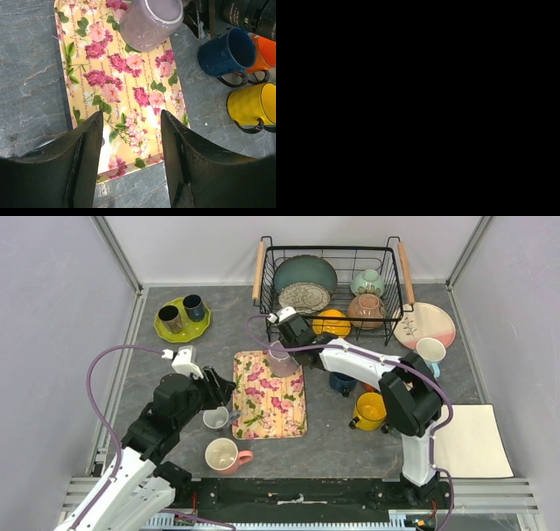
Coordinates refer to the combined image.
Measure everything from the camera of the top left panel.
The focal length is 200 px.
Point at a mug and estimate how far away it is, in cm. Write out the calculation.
Pixel: (152, 16)
Opposite edges: (131, 3), (172, 32)
Span in the image = √((172 − 131)² + (32 − 3)²) = 50 px
True span ≈ 7.9 cm
Distance from the camera = focal length × true span ÷ span in the image = 200 × 7.9 ÷ 50 = 31.6 cm
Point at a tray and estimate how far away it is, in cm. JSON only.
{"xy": [121, 90], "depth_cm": 34.2}
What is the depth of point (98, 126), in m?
0.125
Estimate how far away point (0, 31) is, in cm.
27.7
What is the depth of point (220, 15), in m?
0.267
